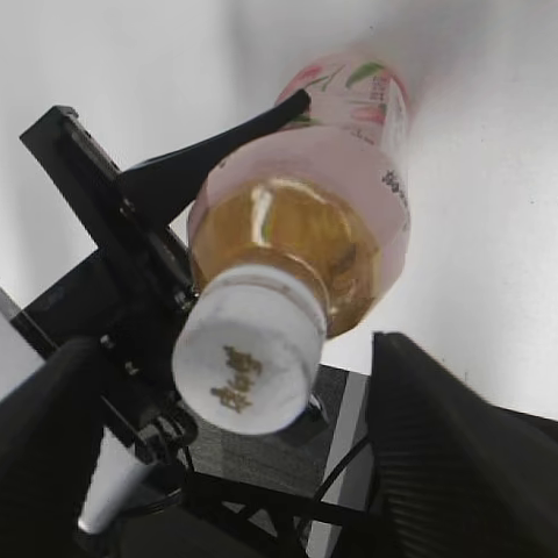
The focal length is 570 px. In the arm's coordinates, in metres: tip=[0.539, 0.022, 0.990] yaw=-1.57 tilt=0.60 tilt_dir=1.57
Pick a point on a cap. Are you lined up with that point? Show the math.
Cap: pixel (248, 349)
Where the gripper would land if lowered vertically: (237, 376)
Offset right in the image ≈ 0.002 m
Offset up in the image ≈ 0.007 m
Image right, in the arm's axes = (cos(yaw), sin(yaw)) = (cos(-1.57), sin(-1.57)) = (0.001, -1.000)
Image up, in the arm's axes = (-sin(yaw), cos(yaw)) = (1.000, 0.001)
Move = offset right × image right + offset up × image up = 0.002 × (0.001, -1.000) + 0.007 × (1.000, 0.001) = (0.007, -0.002) m
Goal = tip + move = (0.539, 0.022) + (0.007, -0.002) = (0.546, 0.020) m
Distance to move = √(0.007² + (-0.002)²) = 0.007 m
Lined up (within 0.02 m)? 0.007 < 0.02, so yes
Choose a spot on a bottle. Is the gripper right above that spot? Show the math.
Bottle: pixel (300, 217)
Where the gripper would land if lowered vertically: (237, 376)
Offset right in the image ≈ -0.007 m (measured in the arm's xy plane; from this camera angle, the point appears right of the landing spot)
Offset up in the image ≈ 0.022 m
Image right, in the arm's axes = (cos(yaw), sin(yaw)) = (cos(-1.57), sin(-1.57)) = (0.001, -1.000)
Image up, in the arm's axes = (-sin(yaw), cos(yaw)) = (1.000, 0.001)
Move = offset right × image right + offset up × image up = -0.007 × (0.001, -1.000) + 0.022 × (1.000, 0.001) = (0.022, 0.007) m
Goal = tip + move = (0.539, 0.022) + (0.022, 0.007) = (0.561, 0.029) m
Distance to move = √(0.022² + 0.007²) = 0.023 m
Lined up (within 0.02 m)? 0.023 ≥ 0.02, so no
